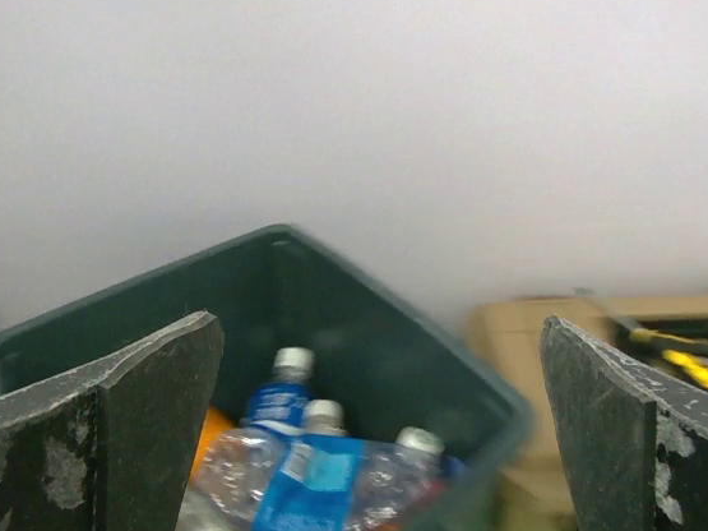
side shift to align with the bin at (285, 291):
left: 0.112 metres
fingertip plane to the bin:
0.239 metres
